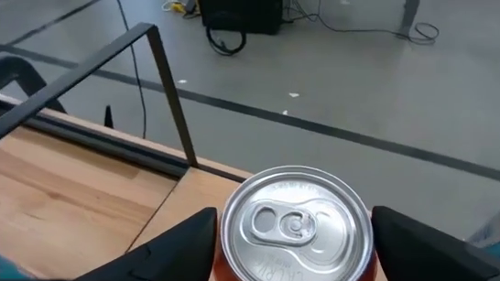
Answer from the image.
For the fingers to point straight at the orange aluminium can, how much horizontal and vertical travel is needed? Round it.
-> 0 centimeters left / 1 centimeter down
